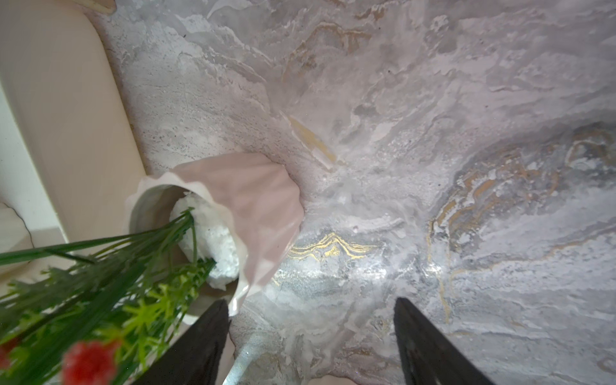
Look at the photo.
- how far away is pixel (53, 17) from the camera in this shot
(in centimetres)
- ~15.7 centimetres
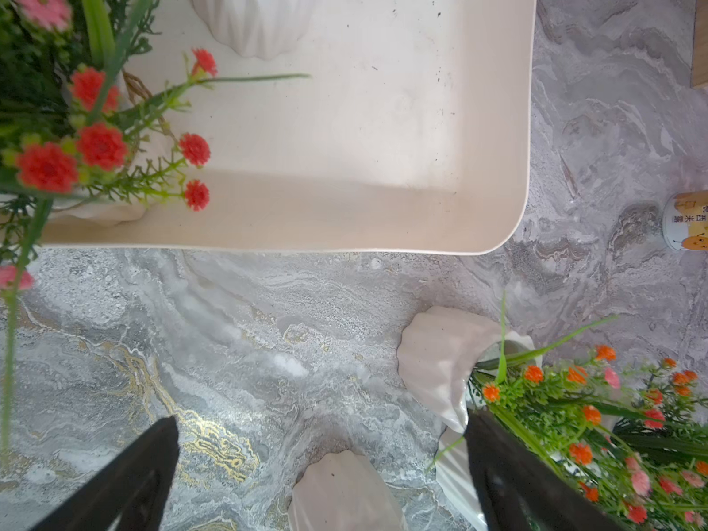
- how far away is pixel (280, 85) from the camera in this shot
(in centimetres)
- ~23.4 centimetres
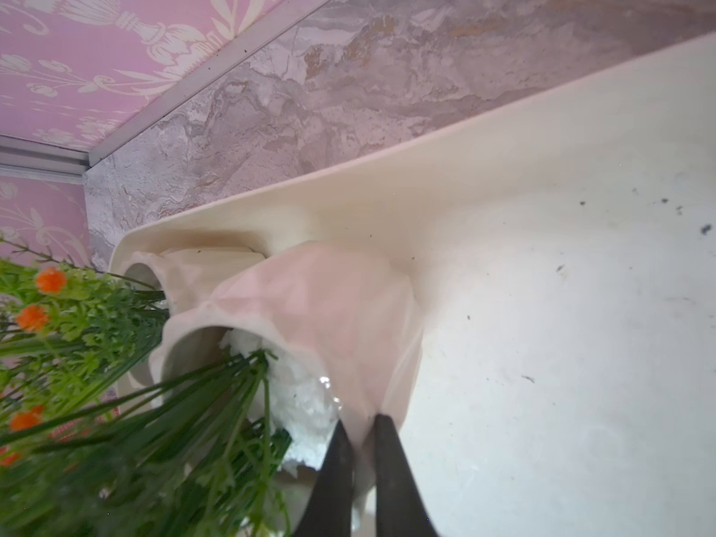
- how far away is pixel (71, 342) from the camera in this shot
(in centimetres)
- ~12.9 centimetres
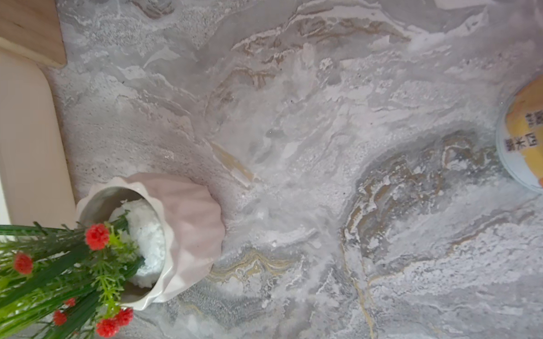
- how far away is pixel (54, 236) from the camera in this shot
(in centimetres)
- ~15.3 centimetres
